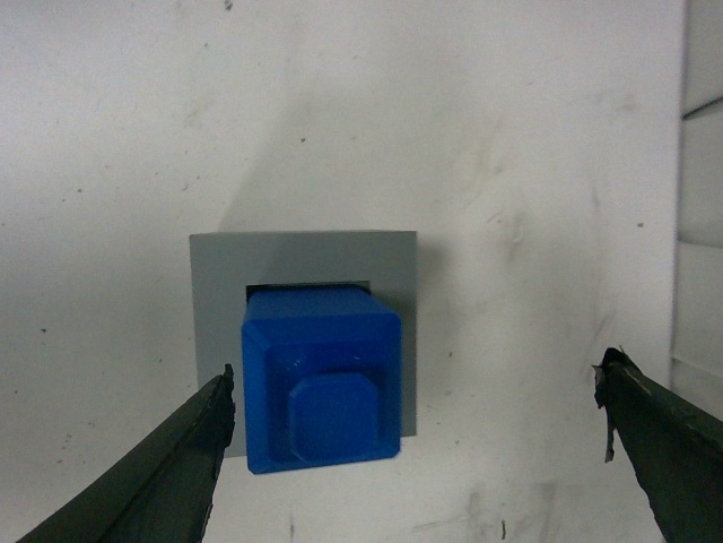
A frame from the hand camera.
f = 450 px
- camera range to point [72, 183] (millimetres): 225
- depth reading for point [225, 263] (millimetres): 170
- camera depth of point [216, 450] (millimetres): 91
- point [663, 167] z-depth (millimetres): 300
